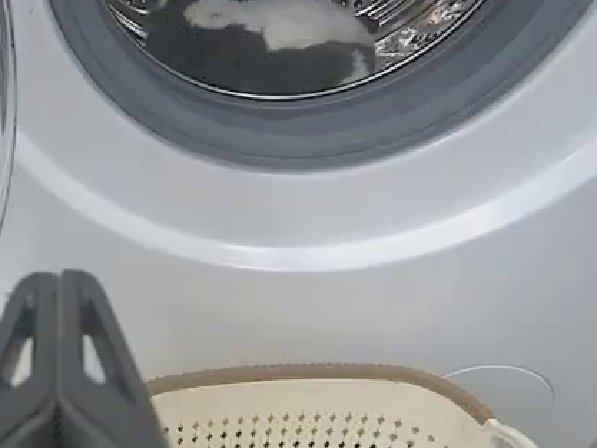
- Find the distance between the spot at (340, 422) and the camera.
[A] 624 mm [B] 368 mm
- A
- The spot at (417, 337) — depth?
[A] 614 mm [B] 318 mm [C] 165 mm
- A
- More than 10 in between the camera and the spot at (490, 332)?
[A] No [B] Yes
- B
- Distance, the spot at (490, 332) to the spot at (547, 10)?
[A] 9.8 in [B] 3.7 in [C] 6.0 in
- A
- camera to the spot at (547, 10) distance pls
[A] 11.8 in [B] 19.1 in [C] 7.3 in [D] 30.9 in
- B
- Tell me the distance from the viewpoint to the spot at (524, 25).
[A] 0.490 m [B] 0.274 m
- A
